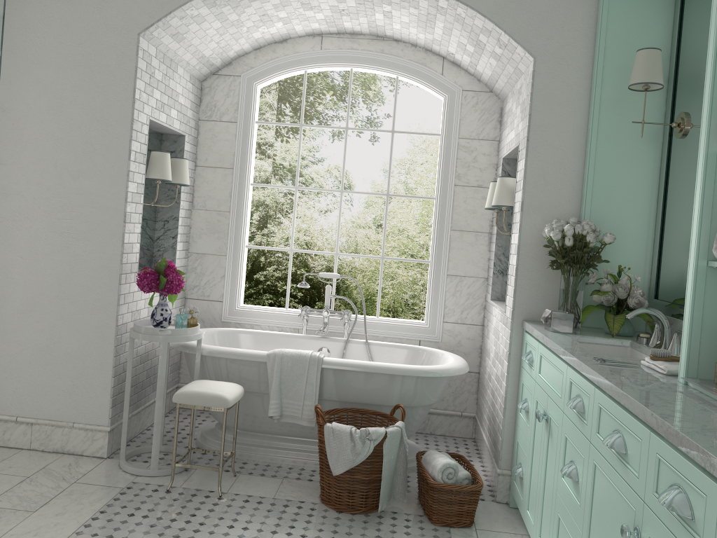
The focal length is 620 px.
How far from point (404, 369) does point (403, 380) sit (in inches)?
3.9

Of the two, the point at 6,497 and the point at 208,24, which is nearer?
the point at 6,497

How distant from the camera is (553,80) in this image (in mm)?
3786

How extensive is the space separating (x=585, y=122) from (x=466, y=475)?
87.1 inches

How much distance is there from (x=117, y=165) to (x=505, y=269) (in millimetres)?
2866

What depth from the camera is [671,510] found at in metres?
1.58

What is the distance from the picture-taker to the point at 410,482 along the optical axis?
4048mm

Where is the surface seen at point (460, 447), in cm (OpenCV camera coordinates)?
(79, 159, 482)

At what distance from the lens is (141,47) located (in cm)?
402

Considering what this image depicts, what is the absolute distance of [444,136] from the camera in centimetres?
504

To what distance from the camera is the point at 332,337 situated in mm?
4878

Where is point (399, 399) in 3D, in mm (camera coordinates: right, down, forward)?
(269, 1030, 4078)

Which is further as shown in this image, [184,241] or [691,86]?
[184,241]

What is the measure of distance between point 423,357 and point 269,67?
2667 mm

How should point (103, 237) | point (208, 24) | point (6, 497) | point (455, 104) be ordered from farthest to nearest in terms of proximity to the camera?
point (455, 104) → point (208, 24) → point (103, 237) → point (6, 497)

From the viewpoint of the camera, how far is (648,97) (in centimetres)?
369

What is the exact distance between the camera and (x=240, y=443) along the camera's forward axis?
168 inches

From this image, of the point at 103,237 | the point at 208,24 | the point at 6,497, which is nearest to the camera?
the point at 6,497

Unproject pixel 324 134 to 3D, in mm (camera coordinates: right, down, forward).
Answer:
(-561, -1783, 10245)

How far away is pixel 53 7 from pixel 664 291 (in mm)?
4158

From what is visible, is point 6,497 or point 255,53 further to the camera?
point 255,53

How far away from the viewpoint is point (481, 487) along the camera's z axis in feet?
11.3

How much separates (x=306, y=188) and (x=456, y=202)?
1.24 metres
